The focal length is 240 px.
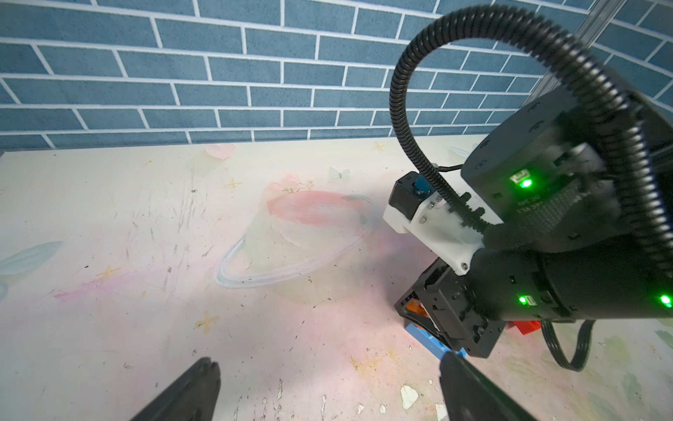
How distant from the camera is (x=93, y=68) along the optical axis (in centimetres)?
34.8

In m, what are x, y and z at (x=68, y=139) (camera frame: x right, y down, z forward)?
(-0.444, -0.139, 0.402)

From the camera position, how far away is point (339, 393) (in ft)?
0.782

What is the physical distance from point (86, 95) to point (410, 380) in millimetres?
592

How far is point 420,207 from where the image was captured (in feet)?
0.652

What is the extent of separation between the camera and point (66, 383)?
212 mm

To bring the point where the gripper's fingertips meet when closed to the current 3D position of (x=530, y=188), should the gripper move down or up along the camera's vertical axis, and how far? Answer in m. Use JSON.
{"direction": "up", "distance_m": 0.066}

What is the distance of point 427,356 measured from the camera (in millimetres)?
271

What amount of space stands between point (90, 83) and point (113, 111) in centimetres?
4.1

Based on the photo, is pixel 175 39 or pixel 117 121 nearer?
pixel 175 39

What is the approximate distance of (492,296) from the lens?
0.169 m

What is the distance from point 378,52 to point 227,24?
0.260 metres

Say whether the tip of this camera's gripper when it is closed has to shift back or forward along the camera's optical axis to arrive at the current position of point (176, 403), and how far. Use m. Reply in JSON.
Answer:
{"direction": "back", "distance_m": 0.027}

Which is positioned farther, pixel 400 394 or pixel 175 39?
pixel 175 39

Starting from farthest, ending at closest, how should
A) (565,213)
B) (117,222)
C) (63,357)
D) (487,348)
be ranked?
(117,222)
(63,357)
(487,348)
(565,213)

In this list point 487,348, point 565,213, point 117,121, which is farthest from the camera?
point 117,121

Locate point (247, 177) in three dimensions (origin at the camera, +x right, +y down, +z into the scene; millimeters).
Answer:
(-140, -76, 405)

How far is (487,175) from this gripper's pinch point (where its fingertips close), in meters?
0.110

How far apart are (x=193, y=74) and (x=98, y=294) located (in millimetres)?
330

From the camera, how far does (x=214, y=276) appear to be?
0.292 m

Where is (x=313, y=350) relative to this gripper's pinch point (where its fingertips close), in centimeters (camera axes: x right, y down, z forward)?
(-1.6, 7.8, 16.3)

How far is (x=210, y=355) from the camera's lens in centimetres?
24.1

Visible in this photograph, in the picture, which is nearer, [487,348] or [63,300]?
[487,348]

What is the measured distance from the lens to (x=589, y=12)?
50.6cm

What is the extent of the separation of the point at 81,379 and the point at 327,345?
23.1 centimetres

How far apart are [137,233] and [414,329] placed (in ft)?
1.219

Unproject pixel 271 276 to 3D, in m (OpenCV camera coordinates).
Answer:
(-0.074, 0.062, 0.302)
